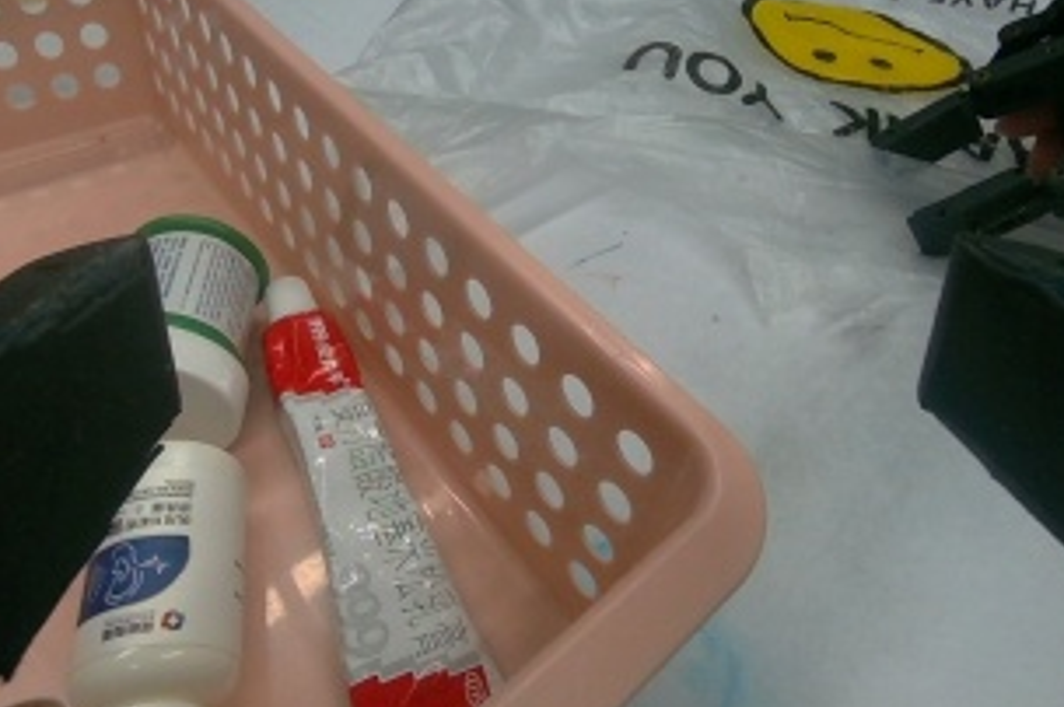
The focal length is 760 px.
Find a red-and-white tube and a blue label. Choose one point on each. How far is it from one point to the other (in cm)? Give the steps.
Red-and-white tube: pixel (421, 673), depth ~ 15.9 cm
Blue label: pixel (138, 565), depth ~ 14.9 cm
Offset in the image plane ~ 6.0 cm
Depth offset = 15.9 - 14.9 = 1.0 cm
Distance = sqrt(offset in the image plane**2 + depth offset**2) = sqrt(6.0**2 + 1.0**2) = 6.1 cm
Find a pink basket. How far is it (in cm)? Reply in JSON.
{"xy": [96, 103], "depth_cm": 28.6}
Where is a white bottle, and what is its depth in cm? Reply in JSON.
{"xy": [159, 645], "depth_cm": 14.0}
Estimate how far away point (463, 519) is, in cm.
19.4
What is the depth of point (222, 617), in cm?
15.0
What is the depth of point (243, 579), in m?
0.163
